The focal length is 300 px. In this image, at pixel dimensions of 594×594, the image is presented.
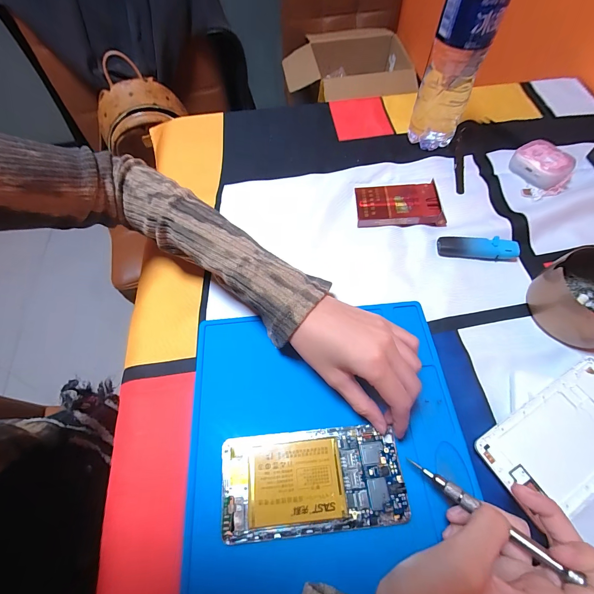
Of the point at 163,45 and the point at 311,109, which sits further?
the point at 163,45

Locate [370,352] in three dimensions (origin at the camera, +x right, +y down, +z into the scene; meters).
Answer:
(0.052, 0.039, 0.213)

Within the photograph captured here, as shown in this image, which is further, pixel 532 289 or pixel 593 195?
pixel 593 195

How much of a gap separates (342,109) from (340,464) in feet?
1.706

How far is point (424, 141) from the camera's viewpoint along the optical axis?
44.1cm

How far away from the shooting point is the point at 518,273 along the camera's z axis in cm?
32.9

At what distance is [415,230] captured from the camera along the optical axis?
1.202ft

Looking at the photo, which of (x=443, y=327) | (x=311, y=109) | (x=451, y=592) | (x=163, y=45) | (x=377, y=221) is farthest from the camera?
(x=163, y=45)

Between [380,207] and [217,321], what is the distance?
0.760 ft

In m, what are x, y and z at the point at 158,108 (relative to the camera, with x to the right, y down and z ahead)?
(-0.283, -0.383, 0.633)

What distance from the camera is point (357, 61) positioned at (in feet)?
3.438

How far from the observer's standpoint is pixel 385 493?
0.225 m

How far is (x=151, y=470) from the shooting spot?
251mm

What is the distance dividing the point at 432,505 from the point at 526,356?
16.3 cm

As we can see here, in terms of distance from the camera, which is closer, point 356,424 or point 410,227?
point 356,424

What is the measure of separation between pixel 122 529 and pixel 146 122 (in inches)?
26.22

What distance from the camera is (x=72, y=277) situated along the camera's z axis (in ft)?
3.870

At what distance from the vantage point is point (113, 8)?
0.659 m

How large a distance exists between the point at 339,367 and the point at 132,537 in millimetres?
206

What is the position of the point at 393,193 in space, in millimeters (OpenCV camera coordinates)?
(120, -128, 378)

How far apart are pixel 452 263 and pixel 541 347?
0.118 meters

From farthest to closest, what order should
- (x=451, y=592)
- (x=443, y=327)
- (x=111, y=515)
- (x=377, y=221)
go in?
(x=377, y=221)
(x=443, y=327)
(x=111, y=515)
(x=451, y=592)

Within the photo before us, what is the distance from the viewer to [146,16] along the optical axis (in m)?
0.679
